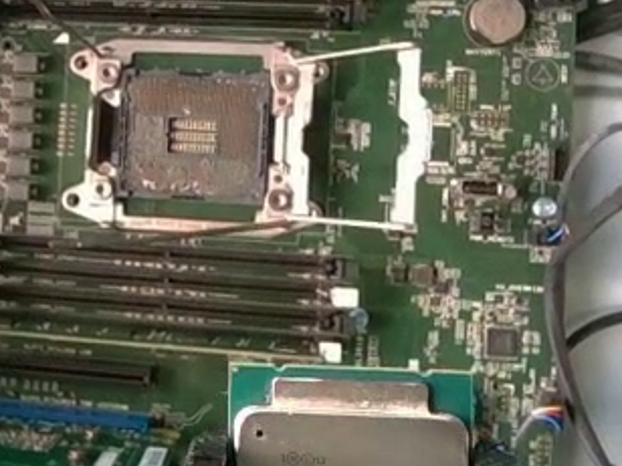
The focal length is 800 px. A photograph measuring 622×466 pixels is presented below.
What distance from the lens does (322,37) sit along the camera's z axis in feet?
1.03

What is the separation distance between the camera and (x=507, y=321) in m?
0.32

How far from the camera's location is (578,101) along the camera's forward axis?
1.092ft

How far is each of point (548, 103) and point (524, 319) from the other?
0.08 metres

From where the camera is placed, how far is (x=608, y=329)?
13.09 inches

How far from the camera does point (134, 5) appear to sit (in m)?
0.31

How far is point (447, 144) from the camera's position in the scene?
318 mm

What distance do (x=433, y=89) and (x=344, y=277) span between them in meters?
0.08

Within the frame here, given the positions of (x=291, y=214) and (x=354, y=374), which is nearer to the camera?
(x=354, y=374)

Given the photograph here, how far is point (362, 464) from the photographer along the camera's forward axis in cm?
15.9

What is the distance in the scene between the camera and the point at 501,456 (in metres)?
0.16

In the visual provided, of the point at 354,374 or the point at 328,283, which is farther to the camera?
the point at 328,283

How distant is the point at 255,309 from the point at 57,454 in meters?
0.09

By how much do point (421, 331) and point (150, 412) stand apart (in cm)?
11.0

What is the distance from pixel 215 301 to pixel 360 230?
0.205 feet

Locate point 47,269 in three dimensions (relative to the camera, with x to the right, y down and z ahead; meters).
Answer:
(-0.105, 0.015, 0.311)

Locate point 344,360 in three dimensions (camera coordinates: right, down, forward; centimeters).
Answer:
(1.2, 4.9, 32.1)

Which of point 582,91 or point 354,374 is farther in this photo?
point 582,91

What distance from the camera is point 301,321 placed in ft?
1.03

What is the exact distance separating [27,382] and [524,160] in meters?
0.21

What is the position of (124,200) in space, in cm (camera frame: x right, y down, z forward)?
(-7.5, -1.3, 31.4)
